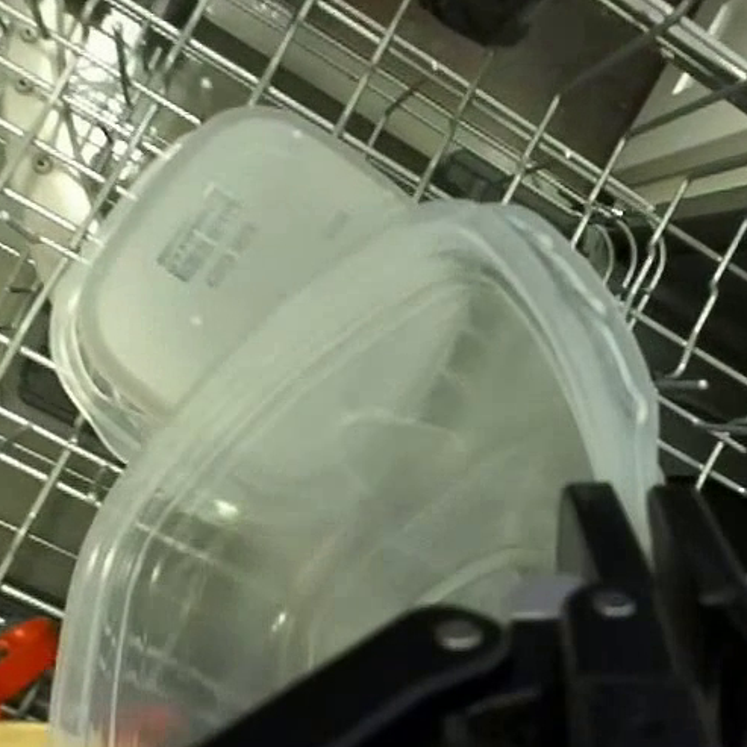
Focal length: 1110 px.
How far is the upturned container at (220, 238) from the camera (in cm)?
45.7
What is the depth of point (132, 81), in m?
0.527
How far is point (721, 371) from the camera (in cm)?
60.1
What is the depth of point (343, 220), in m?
0.465
